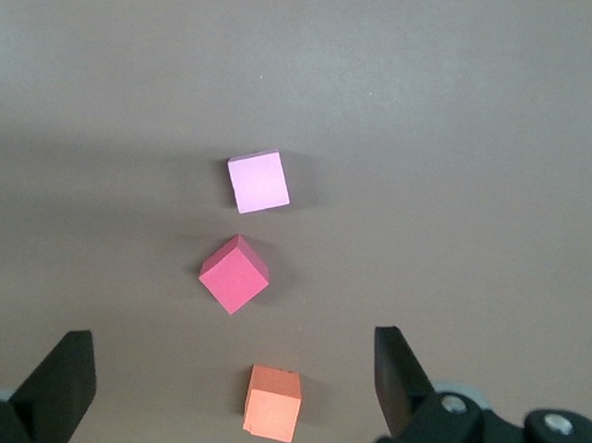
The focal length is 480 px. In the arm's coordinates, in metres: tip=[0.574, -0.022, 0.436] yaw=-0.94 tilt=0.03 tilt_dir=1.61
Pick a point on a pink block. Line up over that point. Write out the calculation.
Pink block: at (257, 174)
Where the gripper would land: (262, 179)
Offset right in the image ~ -0.005 m
Offset up in the image ~ 0.006 m
Image right, in the arm's axes = (cos(yaw), sin(yaw)) = (cos(-0.94), sin(-0.94)) = (0.590, -0.808)
Image up, in the arm's axes = (-sin(yaw), cos(yaw)) = (0.808, 0.590)
Move = offset right * image right + offset up * image up = -0.005 * (0.590, -0.808) + 0.006 * (0.808, 0.590) = (0.002, 0.008) m
New position = tip + move = (0.574, -0.022) + (0.002, 0.008) = (0.576, -0.014) m
Distance to move = sqrt(0.002**2 + 0.008**2) = 0.008 m
Lined up already (within 0.02 m)? 0.008 < 0.02, so yes
